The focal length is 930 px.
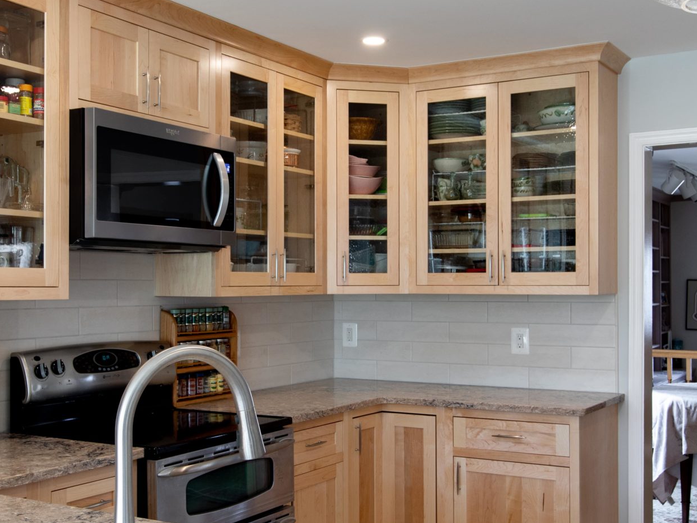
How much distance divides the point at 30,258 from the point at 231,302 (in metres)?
1.44

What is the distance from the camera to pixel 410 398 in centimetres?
385

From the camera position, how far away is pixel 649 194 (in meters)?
4.09

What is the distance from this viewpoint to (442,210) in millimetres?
4069

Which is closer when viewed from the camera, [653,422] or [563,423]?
[563,423]

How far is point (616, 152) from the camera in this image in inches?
158

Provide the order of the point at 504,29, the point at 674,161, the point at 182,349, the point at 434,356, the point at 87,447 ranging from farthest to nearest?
the point at 674,161 → the point at 434,356 → the point at 504,29 → the point at 87,447 → the point at 182,349

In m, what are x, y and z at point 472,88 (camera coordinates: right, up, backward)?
(0.53, 0.74, -4.03)

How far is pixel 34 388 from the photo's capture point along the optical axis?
2.92 m

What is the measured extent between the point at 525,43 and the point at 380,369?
170cm

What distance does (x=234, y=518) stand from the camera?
2.95 meters

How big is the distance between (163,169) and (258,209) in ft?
2.22

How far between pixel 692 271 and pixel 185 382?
7.61 metres

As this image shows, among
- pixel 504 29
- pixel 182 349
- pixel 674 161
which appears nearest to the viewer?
pixel 182 349

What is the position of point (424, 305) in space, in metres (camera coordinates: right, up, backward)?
(0.36, -0.21, -4.47)

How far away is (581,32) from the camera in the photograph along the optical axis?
3598 mm

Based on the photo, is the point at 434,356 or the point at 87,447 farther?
the point at 434,356

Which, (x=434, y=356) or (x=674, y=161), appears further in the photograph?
(x=674, y=161)

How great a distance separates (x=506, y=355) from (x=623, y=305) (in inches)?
22.3

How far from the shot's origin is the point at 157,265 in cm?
356

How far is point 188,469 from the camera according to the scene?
275 centimetres

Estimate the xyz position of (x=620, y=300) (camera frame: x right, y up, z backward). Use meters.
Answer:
(1.15, -0.17, -4.01)

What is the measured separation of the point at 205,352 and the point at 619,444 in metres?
3.18
